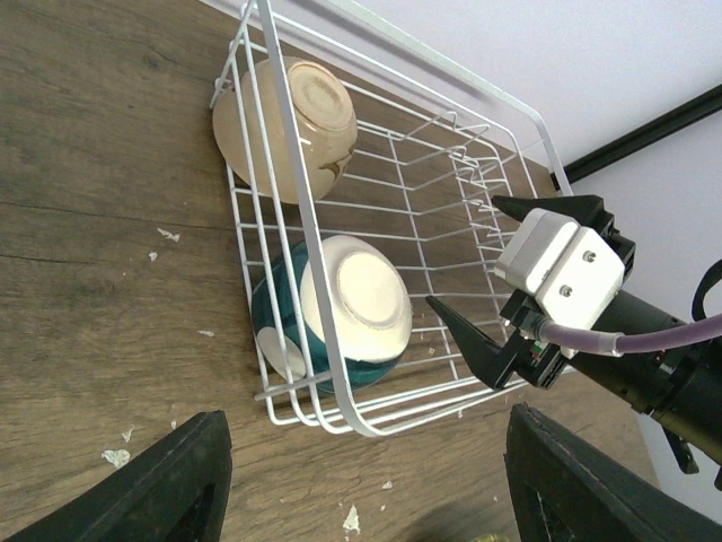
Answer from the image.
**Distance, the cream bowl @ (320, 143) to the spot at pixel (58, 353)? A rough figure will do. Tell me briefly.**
About 0.21m.

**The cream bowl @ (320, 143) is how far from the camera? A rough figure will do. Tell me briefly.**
Its depth is about 0.32m.

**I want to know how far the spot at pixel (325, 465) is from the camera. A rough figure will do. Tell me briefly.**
The depth is 0.31m.

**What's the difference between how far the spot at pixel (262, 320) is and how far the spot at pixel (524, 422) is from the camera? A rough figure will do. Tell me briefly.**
Something like 0.20m.

